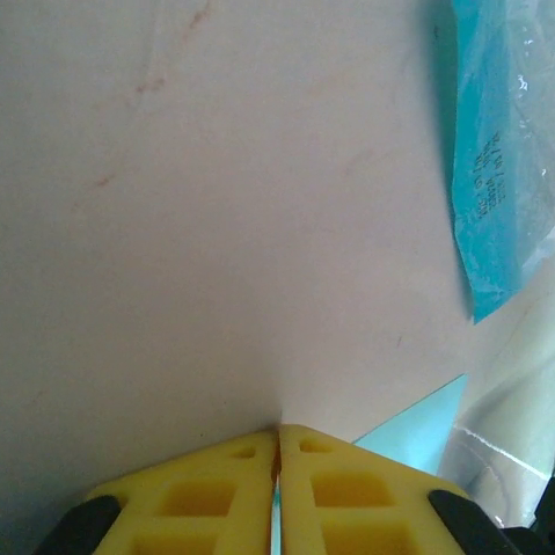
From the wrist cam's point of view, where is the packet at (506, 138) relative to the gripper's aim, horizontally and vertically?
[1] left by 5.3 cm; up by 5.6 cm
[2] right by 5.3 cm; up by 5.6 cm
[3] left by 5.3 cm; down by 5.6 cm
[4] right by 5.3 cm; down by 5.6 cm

2

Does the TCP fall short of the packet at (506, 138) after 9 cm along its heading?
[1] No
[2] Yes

1

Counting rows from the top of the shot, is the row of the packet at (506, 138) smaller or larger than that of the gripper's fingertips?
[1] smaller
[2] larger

1

